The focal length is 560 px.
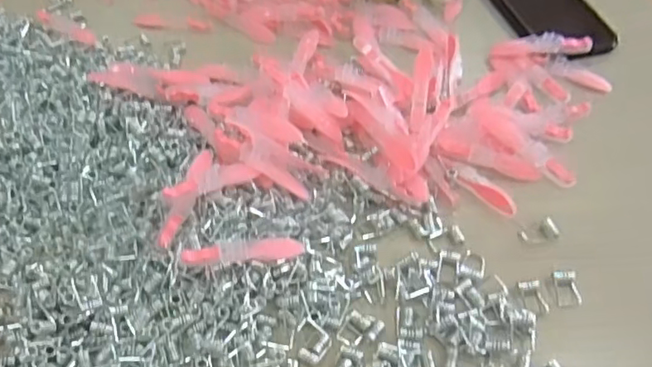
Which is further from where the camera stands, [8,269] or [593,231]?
[593,231]

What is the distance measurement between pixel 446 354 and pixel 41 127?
1.078ft

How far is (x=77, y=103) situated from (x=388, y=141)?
240 millimetres

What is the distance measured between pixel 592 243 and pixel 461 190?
200mm

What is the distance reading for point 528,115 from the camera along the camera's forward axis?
0.474 meters

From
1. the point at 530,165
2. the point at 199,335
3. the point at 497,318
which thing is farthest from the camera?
the point at 530,165

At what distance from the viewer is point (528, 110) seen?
19.14 inches

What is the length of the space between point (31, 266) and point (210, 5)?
31.1 centimetres

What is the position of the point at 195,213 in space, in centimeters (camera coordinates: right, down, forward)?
(-8.8, 2.0, 37.0)

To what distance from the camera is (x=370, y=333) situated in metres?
0.342

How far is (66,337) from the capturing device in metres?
0.312

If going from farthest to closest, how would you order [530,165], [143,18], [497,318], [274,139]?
[143,18] → [530,165] → [274,139] → [497,318]

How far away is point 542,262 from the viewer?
394mm

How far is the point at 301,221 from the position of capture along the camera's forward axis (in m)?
0.387

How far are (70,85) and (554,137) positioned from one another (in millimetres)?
380

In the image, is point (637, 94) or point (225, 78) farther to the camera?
point (637, 94)

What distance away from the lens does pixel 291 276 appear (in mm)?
353

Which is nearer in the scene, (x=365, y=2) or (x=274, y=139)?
(x=274, y=139)

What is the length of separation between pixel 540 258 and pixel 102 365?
29.0 cm

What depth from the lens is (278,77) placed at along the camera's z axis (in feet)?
1.411

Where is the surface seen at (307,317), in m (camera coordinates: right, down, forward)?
(-0.012, 0.082, 0.335)

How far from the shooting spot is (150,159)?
39.5 cm

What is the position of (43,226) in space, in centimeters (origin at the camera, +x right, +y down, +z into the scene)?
(-19.5, 2.9, 36.4)
